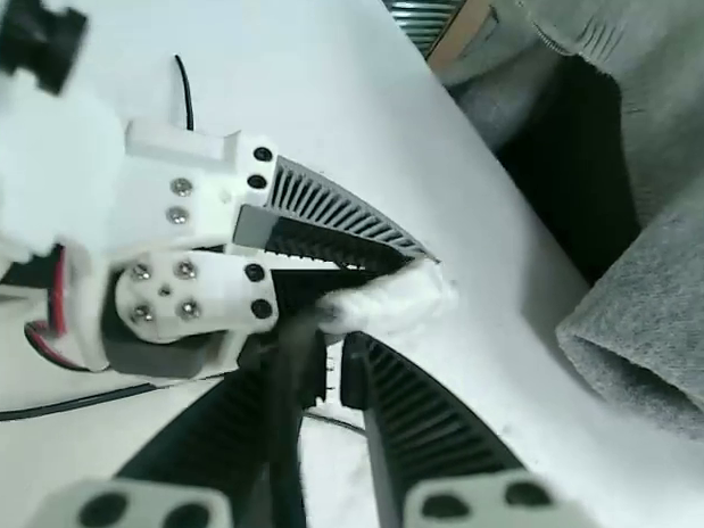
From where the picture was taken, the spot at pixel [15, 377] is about 247 mm away.
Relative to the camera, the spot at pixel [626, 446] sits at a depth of 392 mm.
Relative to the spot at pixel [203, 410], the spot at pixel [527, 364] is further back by 288 mm.
